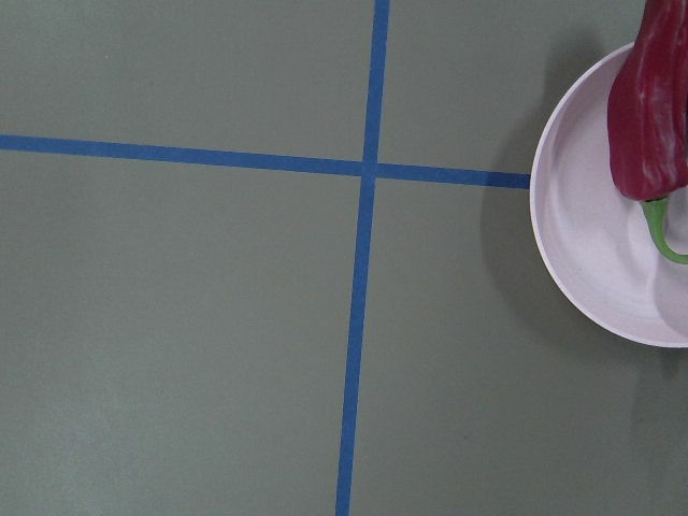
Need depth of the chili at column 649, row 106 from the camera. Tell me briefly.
Maybe 28.7 centimetres.
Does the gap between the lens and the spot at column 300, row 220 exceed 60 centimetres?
no
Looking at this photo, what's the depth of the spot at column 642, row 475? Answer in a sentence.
I'd estimate 35.8 centimetres.
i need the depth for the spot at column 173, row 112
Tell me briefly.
Roughly 34.2 centimetres from the viewpoint.
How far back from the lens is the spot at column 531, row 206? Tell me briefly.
Estimated at 31.5 centimetres.
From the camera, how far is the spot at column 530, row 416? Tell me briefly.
Looks like 35.6 centimetres.
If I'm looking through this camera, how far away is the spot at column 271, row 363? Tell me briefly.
About 35.5 centimetres.
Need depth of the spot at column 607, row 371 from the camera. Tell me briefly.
Roughly 35.3 centimetres.
